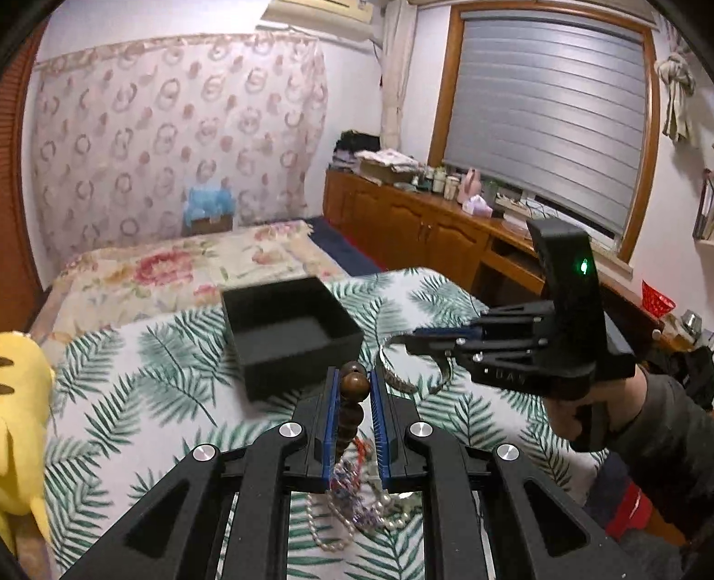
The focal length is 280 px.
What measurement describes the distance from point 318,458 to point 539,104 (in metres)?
1.98

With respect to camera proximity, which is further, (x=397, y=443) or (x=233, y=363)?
(x=233, y=363)

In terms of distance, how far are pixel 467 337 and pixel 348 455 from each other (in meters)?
0.14

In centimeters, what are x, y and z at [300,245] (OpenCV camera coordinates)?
(-26.6, -20.9, 130.7)

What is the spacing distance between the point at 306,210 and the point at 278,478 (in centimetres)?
235.2

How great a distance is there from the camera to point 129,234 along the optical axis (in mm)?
1487

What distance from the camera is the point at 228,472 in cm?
6.0

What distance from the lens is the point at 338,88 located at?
188.4cm

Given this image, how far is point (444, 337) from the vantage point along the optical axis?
211 mm

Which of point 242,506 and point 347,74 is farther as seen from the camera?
point 347,74

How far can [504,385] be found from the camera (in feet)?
0.52

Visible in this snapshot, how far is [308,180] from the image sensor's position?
2.21m

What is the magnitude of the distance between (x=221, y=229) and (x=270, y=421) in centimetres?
176.7

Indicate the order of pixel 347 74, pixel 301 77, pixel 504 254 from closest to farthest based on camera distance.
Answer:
pixel 504 254 < pixel 301 77 < pixel 347 74

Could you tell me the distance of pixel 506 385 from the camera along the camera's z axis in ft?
0.51

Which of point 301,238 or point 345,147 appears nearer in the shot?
point 301,238

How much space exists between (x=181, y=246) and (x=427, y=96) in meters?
1.96

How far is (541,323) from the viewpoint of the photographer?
0.18 m

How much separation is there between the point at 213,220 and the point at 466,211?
5.186 ft

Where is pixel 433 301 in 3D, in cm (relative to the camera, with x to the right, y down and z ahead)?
(13.1, 1.9, 47.0)

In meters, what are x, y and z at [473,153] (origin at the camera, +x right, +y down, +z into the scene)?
(0.799, -0.949, 1.670)

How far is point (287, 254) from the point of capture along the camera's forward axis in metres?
1.21

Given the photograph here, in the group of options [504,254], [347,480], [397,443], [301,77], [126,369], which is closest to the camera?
[397,443]
